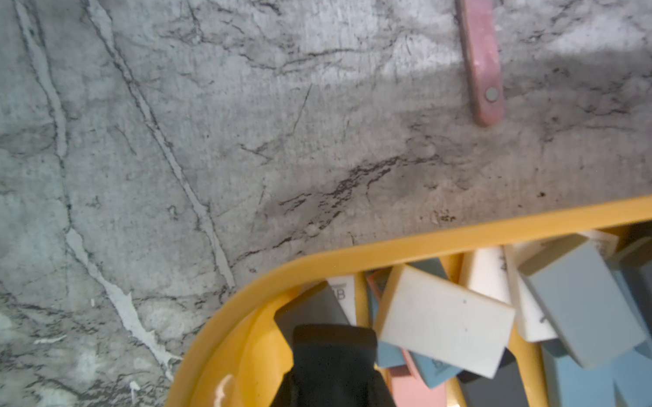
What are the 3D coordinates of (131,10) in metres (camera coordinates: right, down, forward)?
(-0.081, -0.075, 0.126)

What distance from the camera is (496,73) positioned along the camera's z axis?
12.4 centimetres

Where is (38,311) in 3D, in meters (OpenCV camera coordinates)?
(-0.125, 0.044, 0.125)

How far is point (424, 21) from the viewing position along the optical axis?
0.429 ft

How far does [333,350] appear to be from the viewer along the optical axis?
0.246 ft

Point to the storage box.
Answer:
(397,247)

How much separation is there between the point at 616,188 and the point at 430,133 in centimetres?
9.0

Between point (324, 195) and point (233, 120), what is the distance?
0.050 metres

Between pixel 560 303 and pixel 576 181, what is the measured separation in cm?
6.1

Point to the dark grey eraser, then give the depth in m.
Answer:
(332, 360), 0.075 m

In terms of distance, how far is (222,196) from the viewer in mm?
128

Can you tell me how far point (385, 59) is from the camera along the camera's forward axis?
5.12 inches

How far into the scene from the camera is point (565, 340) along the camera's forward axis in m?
0.107

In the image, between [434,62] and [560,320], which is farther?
[434,62]

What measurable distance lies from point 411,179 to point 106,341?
151 mm

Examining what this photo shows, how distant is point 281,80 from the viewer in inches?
5.06

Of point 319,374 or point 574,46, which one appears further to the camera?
point 574,46

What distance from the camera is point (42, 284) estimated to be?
125 mm

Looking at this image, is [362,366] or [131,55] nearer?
[362,366]
